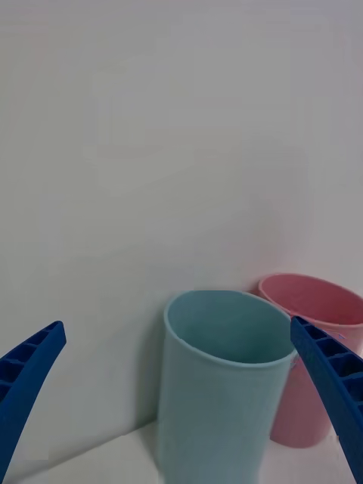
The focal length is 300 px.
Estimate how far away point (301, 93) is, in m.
0.431
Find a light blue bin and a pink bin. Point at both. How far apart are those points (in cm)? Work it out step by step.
Light blue bin: at (224, 373), depth ≈ 29.5 cm
Pink bin: at (300, 414), depth ≈ 42.9 cm
Offset in the image plane ≈ 17.7 cm
Depth offset = 42.9 - 29.5 = 13.4 cm
Straight-line distance = √(offset in the image plane² + depth offset²) = √(17.7² + 13.4²) = 22.2 cm
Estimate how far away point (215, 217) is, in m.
0.410
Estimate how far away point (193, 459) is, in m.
0.339
